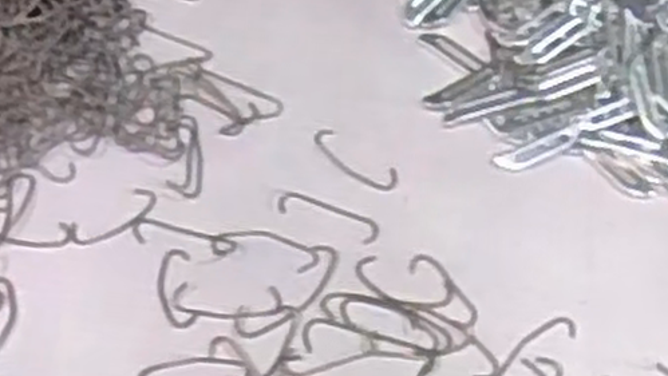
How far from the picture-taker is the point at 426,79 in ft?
1.46

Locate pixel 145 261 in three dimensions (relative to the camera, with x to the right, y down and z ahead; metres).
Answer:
(-0.073, 0.029, 0.399)

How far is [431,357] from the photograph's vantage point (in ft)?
1.26

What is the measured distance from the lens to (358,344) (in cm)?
38.4

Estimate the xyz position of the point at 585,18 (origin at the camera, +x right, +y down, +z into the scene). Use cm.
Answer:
(11.1, -7.5, 45.0)

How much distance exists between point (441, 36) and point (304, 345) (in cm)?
15.8

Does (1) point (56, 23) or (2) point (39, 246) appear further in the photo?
(1) point (56, 23)

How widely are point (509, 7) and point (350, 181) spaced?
114 mm

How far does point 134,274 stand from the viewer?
39.6 cm

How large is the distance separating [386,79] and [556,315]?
127mm

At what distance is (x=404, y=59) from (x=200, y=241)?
12.4 cm

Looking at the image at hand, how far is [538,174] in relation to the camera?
424mm

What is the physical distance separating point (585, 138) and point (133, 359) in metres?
0.20

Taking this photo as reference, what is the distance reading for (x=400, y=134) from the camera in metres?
0.43

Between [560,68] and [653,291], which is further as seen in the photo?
[560,68]

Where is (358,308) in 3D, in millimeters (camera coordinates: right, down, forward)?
(9, 46, 392)

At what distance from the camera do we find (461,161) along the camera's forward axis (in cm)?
42.7

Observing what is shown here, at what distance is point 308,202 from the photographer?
16.35 inches

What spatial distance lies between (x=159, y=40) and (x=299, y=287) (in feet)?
0.43

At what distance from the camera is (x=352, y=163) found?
16.74 inches
